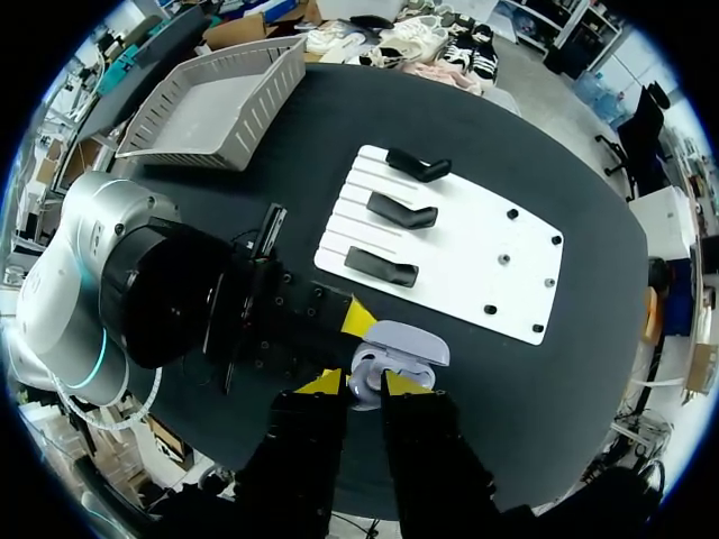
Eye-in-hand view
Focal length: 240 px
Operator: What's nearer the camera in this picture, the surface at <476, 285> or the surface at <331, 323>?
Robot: surface at <331, 323>
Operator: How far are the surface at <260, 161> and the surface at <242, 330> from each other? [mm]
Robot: 245
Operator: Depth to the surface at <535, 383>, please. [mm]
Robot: 242
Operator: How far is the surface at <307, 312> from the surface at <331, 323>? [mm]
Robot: 16
